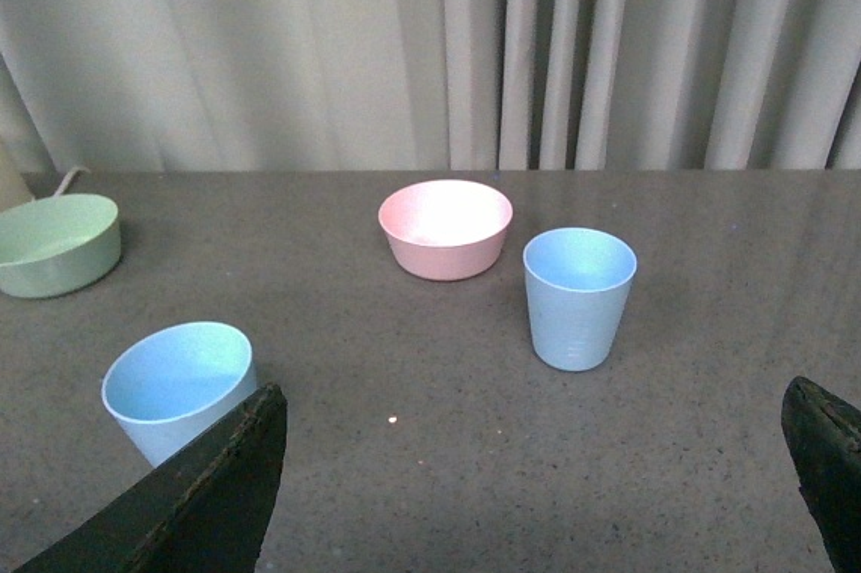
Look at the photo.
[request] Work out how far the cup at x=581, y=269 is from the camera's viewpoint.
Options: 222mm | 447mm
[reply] 447mm
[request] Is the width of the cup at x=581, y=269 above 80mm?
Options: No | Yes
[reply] No
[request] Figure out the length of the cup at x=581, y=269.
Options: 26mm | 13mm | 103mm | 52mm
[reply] 103mm
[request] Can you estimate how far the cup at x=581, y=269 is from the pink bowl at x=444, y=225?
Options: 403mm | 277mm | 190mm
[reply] 190mm
